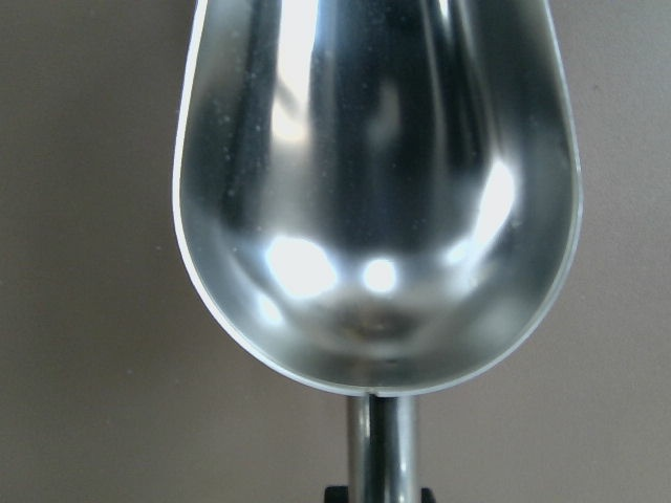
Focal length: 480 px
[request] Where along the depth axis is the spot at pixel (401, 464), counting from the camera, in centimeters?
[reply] 8.6
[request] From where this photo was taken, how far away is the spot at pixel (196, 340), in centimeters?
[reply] 19.6
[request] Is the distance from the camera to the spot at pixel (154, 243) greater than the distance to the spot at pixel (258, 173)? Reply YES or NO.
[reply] YES
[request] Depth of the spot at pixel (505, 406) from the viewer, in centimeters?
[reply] 20.5
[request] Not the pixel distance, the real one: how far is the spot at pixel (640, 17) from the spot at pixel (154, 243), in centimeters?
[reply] 20.3
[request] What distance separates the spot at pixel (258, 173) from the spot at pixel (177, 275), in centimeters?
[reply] 10.7
